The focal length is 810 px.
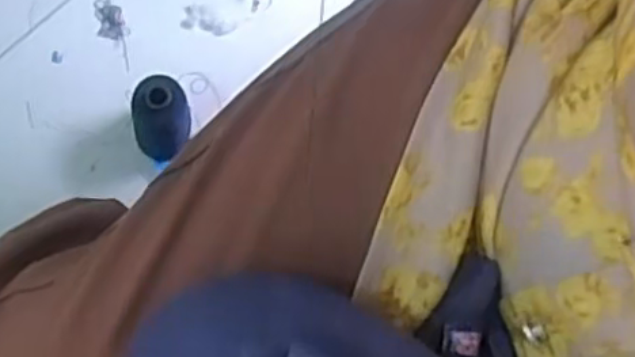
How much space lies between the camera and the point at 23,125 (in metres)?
0.822

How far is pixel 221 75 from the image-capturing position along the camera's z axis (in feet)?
2.845

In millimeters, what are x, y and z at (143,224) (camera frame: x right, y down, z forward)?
(-78, 21, 358)

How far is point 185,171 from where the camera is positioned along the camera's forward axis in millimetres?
373

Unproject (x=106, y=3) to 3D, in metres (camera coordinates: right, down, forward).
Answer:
(-0.229, -0.191, 0.858)

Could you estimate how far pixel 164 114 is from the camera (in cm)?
73.2

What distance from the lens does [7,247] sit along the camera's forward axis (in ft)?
1.339

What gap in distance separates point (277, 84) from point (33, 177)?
0.520 meters

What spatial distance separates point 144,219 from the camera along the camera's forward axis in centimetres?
36.0

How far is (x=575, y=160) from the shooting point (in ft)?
1.031

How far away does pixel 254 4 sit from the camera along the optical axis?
88.3 cm

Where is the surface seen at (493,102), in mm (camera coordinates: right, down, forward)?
(68, -30, 337)

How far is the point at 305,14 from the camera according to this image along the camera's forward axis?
893 mm
